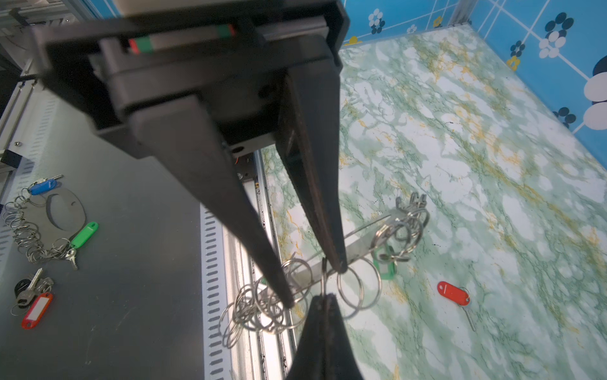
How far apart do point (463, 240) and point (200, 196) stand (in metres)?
0.453

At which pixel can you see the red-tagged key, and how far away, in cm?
(453,291), 34.2 cm

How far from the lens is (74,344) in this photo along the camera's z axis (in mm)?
367

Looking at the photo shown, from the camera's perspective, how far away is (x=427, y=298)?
346 mm

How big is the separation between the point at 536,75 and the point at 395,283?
0.655m

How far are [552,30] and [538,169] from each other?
0.343 metres

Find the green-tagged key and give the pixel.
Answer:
[384, 269]

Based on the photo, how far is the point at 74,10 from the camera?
489 millimetres

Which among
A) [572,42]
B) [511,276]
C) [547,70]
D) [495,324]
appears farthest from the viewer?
[547,70]

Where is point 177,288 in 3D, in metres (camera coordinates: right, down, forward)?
(-0.209, 0.154, 0.387)

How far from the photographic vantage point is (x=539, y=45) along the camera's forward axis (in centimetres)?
49.4

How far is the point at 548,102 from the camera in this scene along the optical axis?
19.69 inches

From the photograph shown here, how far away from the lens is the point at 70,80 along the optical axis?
0.245 feet

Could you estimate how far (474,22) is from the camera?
0.644 m

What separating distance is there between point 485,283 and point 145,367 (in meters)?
0.548

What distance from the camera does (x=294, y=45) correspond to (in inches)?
3.22

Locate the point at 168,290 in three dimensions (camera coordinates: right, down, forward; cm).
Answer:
(-22.3, 15.7, 38.7)

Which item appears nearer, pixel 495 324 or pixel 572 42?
pixel 495 324

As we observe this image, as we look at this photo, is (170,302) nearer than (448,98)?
Yes
